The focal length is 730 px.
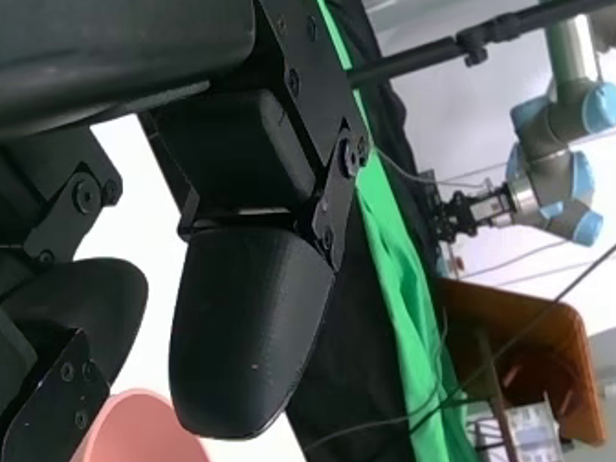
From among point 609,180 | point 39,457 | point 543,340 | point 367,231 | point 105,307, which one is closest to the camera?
point 39,457

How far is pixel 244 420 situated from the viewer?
0.118 m

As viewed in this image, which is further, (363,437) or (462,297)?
(462,297)

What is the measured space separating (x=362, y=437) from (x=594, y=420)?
0.401 meters

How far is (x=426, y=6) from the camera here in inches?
74.21

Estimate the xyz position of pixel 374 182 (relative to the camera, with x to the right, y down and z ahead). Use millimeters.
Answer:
(92, -67, 1019)

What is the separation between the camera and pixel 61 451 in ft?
0.346

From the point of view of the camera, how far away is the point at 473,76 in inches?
80.64

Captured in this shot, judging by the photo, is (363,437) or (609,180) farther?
(609,180)

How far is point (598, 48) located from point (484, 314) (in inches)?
40.61

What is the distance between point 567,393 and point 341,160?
1.112m

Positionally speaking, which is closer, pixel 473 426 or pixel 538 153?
pixel 473 426

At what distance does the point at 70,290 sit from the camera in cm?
12.3

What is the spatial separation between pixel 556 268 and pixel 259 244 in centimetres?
215.4

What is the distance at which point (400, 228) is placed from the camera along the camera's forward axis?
109.2 cm

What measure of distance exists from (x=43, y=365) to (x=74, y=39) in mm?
53

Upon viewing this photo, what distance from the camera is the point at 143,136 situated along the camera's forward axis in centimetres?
50.4

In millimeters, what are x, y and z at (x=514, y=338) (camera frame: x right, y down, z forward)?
(320, 168, 1146)

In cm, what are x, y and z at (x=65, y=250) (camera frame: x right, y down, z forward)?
(-4.7, 0.4, 13.7)

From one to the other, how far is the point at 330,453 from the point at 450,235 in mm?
584

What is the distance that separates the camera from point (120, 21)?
0.077 m

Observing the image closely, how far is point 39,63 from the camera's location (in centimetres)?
6.8

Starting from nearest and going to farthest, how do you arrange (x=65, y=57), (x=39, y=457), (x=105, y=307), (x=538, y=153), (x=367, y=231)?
(x=65, y=57) → (x=39, y=457) → (x=105, y=307) → (x=367, y=231) → (x=538, y=153)
